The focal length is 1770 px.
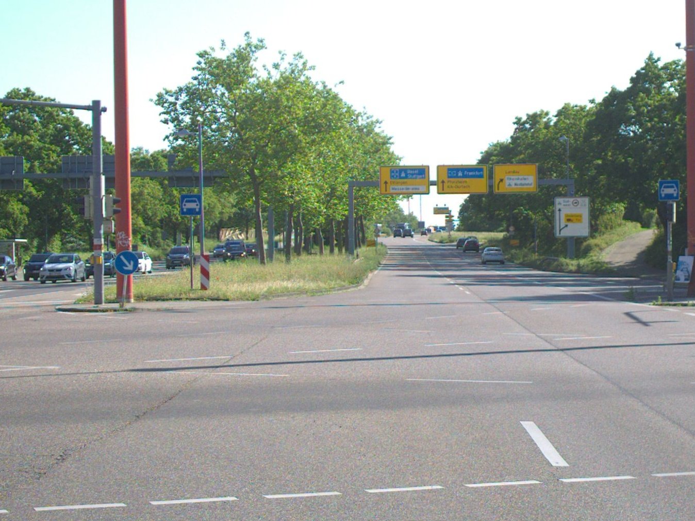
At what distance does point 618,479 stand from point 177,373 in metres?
9.97

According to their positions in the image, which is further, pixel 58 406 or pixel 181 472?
pixel 58 406

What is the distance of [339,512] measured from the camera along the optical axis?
10546 mm

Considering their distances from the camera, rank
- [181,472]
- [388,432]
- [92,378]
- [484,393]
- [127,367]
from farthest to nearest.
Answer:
[127,367], [92,378], [484,393], [388,432], [181,472]

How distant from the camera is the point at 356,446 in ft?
45.3

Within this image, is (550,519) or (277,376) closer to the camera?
(550,519)

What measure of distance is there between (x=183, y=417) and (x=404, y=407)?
2.26 meters

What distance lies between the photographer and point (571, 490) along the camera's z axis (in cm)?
1135

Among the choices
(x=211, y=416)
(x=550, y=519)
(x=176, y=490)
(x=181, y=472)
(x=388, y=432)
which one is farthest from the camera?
(x=211, y=416)

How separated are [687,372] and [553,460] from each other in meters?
8.81

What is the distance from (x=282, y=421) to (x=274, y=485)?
158 inches

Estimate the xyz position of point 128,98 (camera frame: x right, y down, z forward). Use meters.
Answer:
(-5.97, -4.38, 48.29)

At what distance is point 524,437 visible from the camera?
14.4 meters

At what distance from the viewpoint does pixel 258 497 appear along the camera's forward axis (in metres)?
11.2

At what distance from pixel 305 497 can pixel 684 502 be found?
93.8 inches

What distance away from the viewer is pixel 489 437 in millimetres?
14557

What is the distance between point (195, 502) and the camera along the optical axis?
10.8 m

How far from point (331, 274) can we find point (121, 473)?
4913 centimetres

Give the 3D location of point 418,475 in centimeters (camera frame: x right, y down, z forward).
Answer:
(49, 147, 1217)

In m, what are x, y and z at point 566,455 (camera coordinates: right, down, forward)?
(1.65, 1.45, 13.21)

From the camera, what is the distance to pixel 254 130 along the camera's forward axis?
78.8m

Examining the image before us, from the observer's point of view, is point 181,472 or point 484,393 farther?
point 484,393

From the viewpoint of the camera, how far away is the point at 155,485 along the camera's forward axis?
38.2 feet
